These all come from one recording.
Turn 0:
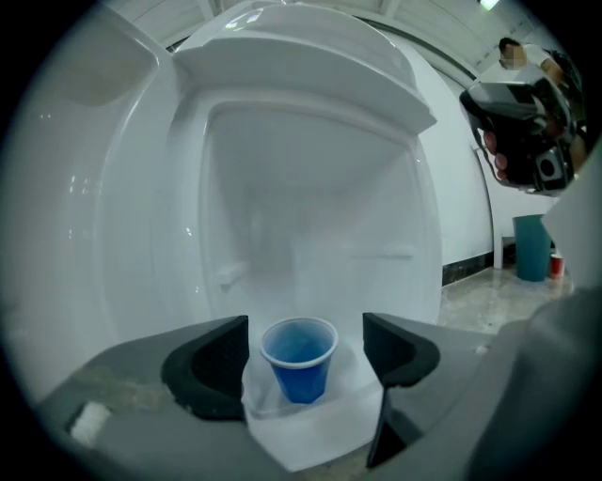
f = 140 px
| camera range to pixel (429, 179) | 0.388 m. |
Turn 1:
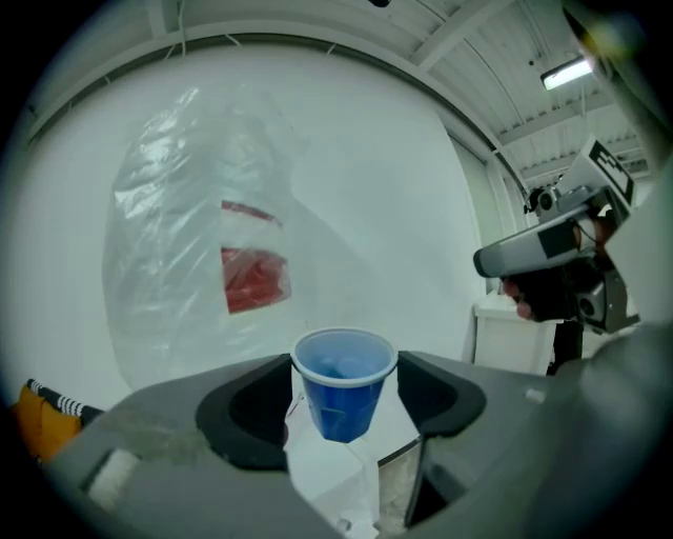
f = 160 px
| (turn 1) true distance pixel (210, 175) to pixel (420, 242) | 0.834 m. |
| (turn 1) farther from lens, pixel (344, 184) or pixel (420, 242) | Pixel (420, 242). |
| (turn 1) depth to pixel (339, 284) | 0.496 m. |
